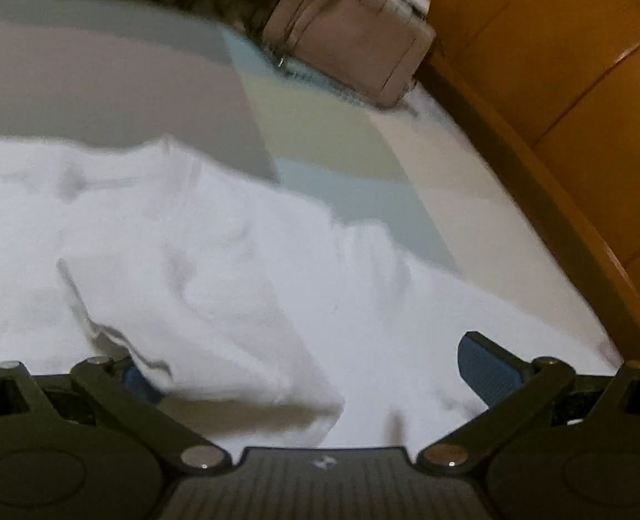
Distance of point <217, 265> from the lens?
That's 0.192 m.
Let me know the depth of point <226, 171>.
0.238 m, roughly.
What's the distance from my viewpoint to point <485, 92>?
Roughly 0.689 m from the viewpoint.
